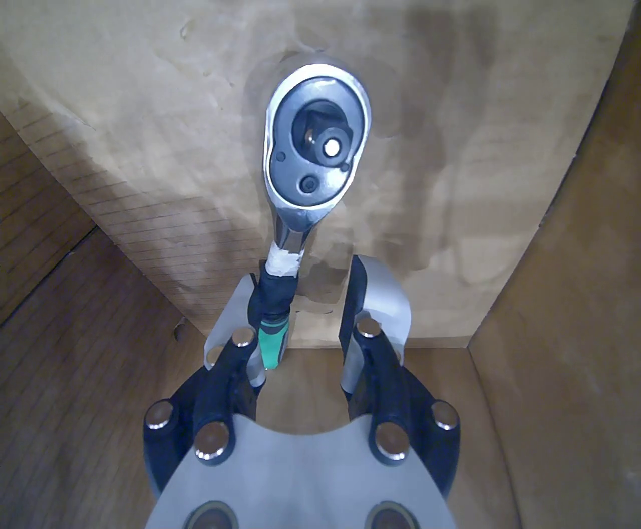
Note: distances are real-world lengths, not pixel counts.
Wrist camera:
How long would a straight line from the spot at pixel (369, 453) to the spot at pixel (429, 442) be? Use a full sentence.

The distance of the spot at pixel (369, 453) from the spot at pixel (429, 442) is about 17 mm.

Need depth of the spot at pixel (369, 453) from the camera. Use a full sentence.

In this image, the depth of the spot at pixel (369, 453) is roughly 57 mm.

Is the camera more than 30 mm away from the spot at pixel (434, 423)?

yes

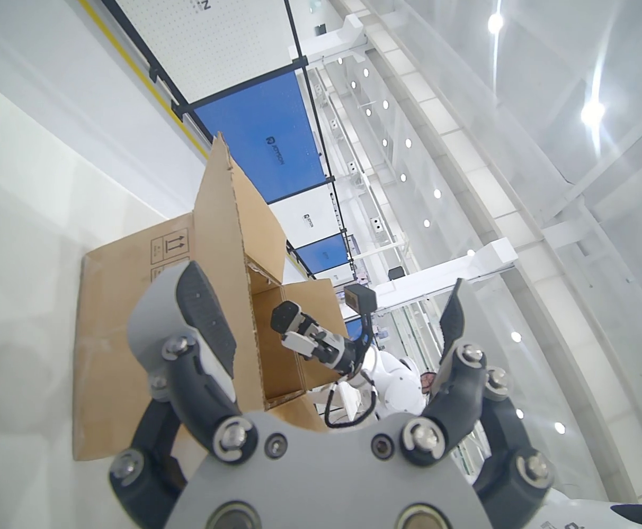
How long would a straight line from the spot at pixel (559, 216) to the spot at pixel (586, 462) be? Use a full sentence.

The distance of the spot at pixel (559, 216) from the spot at pixel (586, 462) is about 5565 mm.

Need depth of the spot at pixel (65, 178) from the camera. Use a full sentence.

In this image, the depth of the spot at pixel (65, 178) is roughly 323 mm.

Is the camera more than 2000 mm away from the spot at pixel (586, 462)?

yes

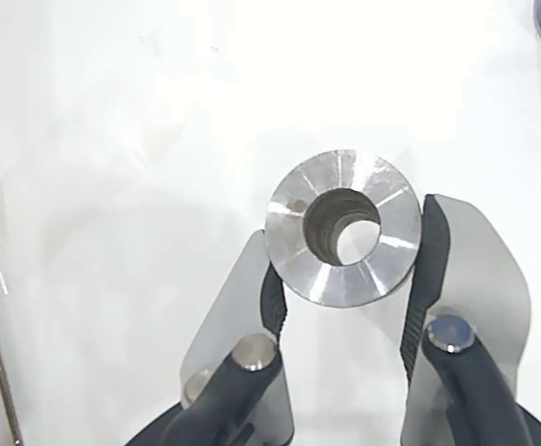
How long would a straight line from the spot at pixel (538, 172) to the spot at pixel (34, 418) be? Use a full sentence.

The distance of the spot at pixel (538, 172) from the spot at pixel (34, 418) is about 247 mm.

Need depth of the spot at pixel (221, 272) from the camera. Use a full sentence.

In this image, the depth of the spot at pixel (221, 272) is roughly 205 mm.

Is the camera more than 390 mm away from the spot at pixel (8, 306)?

no

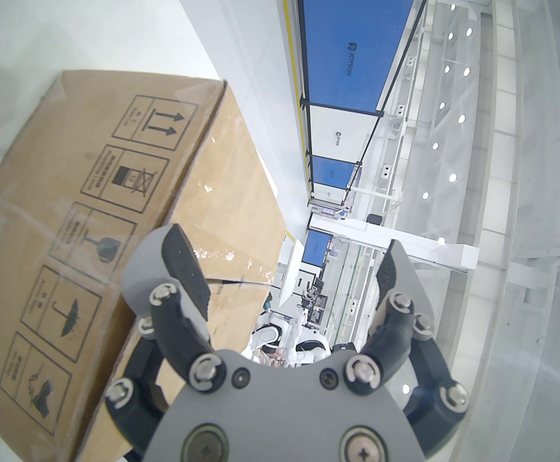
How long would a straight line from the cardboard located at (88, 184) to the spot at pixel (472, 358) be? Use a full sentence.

The distance of the cardboard located at (88, 184) from the spot at pixel (472, 358) is about 5811 mm.

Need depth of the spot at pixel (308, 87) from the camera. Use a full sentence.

In this image, the depth of the spot at pixel (308, 87) is roughly 2627 mm.

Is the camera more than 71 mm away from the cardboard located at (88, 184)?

yes

